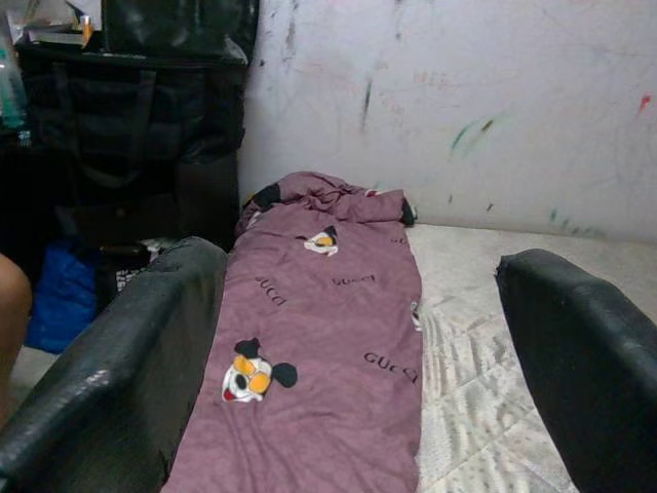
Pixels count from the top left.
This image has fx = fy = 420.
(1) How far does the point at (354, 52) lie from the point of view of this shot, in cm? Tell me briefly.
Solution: Seen from the camera, the point at (354, 52) lies at a depth of 112.8 cm.
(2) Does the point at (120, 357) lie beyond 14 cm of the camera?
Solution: no
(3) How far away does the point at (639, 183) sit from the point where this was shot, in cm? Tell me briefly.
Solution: The point at (639, 183) is at a depth of 114.3 cm.
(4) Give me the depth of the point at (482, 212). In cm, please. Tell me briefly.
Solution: Looking through the camera, the point at (482, 212) is about 124.3 cm away.
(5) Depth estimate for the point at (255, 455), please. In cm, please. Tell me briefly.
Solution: Seen from the camera, the point at (255, 455) lies at a depth of 51.1 cm.
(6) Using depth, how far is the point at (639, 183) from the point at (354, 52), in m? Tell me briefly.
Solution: The point at (354, 52) lies at a distance from the point at (639, 183) of about 0.857 m.
